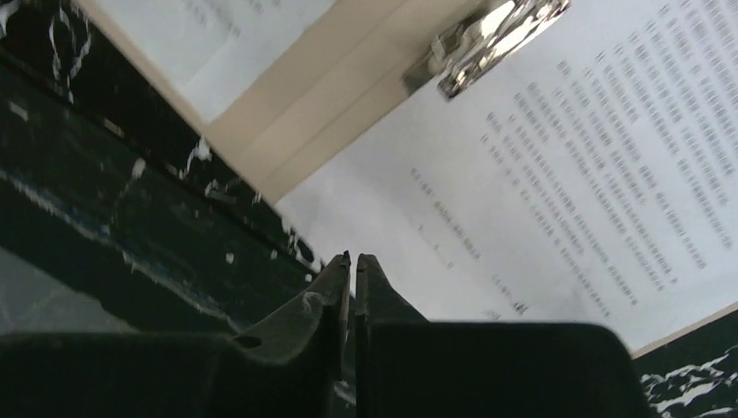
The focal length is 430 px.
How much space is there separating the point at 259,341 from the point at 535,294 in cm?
22.4

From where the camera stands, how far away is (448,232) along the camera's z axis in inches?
9.79

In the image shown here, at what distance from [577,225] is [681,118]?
73 millimetres

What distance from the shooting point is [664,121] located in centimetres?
21.2

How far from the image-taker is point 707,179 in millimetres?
221

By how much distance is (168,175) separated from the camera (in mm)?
257

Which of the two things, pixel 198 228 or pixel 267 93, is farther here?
pixel 198 228

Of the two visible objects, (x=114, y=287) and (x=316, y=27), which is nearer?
(x=316, y=27)

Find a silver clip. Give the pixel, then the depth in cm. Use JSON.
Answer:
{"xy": [491, 28], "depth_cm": 20.5}

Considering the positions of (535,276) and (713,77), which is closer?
(713,77)

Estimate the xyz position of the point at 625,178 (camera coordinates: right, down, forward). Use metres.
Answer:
(0.138, -0.017, 0.226)

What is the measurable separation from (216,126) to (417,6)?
0.125 m

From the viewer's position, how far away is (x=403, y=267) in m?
0.262

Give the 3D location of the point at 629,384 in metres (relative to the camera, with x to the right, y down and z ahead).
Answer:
(0.019, 0.013, 0.030)

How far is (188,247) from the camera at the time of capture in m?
0.276

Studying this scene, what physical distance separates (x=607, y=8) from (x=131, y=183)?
0.909ft

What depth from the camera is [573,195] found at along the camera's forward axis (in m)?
0.232

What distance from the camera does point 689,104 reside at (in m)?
0.208
